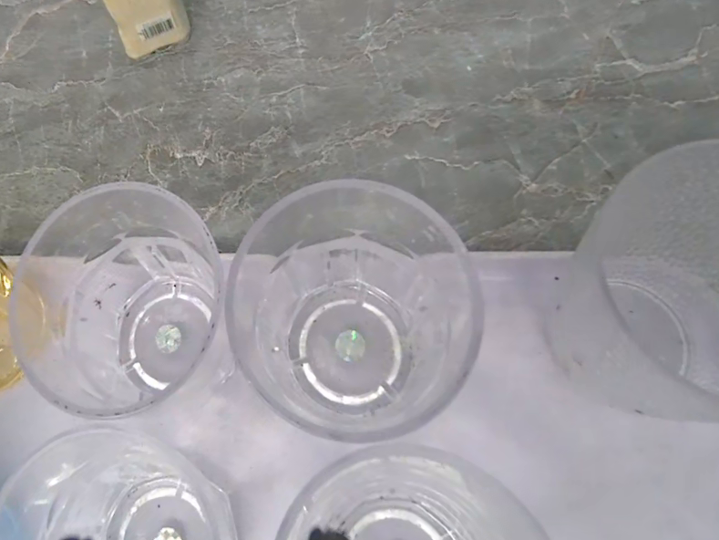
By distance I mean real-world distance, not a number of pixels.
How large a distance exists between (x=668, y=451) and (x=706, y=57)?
0.588 feet

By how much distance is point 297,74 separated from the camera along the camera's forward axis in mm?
343

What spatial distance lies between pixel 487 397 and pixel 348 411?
6.0 centimetres

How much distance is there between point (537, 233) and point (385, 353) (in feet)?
0.295

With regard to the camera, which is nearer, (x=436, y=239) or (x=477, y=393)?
(x=436, y=239)

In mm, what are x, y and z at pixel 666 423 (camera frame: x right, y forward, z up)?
(116, 294, -55)

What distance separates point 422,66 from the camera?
0.344 meters

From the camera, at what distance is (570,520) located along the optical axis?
11.10 inches

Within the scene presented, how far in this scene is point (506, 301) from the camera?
0.307 metres

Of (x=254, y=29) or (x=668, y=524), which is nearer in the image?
(x=668, y=524)

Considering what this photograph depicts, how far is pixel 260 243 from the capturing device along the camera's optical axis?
0.222 metres

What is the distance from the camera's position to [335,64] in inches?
13.56

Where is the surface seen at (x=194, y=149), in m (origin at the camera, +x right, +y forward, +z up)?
(-0.093, 0.330, 0.063)

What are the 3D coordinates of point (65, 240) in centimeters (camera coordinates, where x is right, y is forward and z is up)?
(-11.9, 22.8, 1.1)

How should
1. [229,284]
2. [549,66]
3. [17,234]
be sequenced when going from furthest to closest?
[549,66] → [17,234] → [229,284]

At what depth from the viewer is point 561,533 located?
0.281m

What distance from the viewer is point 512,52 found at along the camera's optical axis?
0.347 metres

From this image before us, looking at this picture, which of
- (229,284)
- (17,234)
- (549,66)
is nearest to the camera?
(229,284)

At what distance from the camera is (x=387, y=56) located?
34.6 cm

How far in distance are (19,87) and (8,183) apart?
0.064m

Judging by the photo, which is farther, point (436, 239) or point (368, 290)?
point (368, 290)

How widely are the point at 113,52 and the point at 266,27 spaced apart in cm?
9.6

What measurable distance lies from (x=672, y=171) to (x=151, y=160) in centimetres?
23.7
